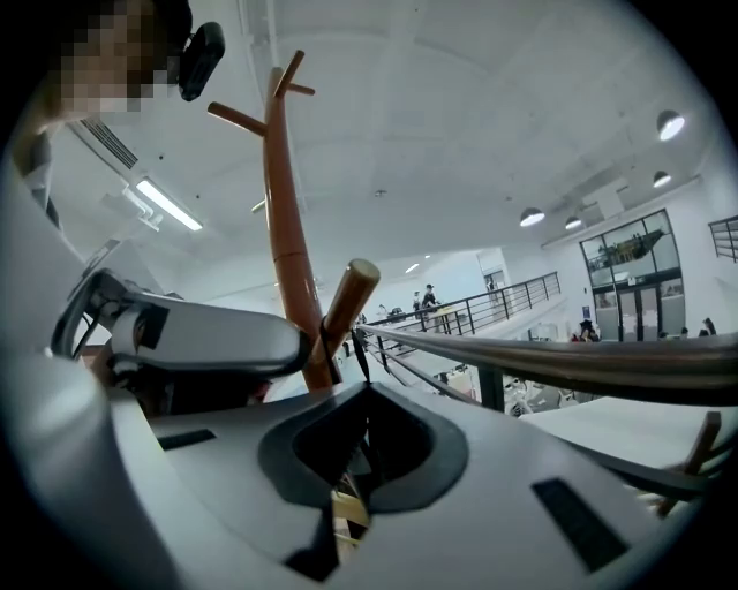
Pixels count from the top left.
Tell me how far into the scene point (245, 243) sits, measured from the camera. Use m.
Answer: About 2.97 m.
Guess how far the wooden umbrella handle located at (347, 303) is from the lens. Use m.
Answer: About 0.11 m.
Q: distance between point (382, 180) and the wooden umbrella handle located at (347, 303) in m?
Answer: About 3.34 m.
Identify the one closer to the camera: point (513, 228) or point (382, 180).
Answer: Point (382, 180).
